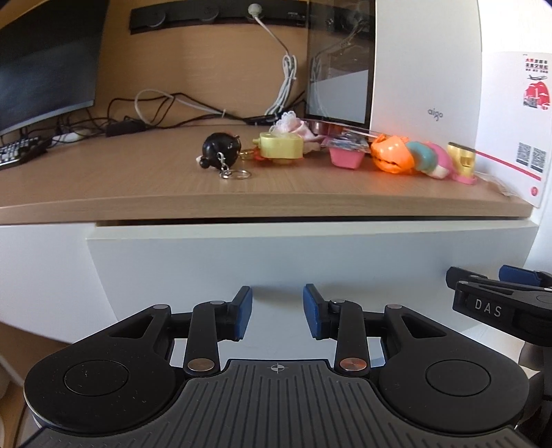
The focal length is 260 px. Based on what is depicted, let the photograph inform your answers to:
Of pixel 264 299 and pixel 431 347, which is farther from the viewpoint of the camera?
pixel 264 299

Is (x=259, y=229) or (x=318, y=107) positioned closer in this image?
(x=259, y=229)

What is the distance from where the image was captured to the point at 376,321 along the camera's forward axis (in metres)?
0.093

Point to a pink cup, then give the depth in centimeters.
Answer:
(345, 157), 21.7 centimeters

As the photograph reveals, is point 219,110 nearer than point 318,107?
No

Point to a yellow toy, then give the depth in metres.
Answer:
(281, 146), 0.215 metres

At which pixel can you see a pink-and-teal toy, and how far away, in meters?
[430,160], 0.216 meters

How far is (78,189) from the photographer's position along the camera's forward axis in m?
0.172

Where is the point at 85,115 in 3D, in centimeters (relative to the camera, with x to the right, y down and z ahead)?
(-52.7, -33.2, 55.3)

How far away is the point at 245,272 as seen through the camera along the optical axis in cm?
15.7

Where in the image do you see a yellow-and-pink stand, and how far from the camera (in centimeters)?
(462, 160), 23.8 centimeters

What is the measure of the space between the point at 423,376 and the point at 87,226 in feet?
0.678

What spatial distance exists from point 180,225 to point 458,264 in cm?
22.0

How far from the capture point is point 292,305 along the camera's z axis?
6.74 inches

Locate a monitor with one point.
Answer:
[45,62]

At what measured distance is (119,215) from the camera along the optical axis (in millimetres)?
157

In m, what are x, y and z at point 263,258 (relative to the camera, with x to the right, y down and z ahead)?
(-0.006, 0.014, 0.157)

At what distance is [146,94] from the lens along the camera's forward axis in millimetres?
580

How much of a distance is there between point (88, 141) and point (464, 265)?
715 millimetres

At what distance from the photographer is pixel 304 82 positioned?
1.957ft

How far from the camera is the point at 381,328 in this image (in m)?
0.091

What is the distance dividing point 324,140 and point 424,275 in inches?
6.08

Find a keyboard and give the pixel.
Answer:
(19, 150)
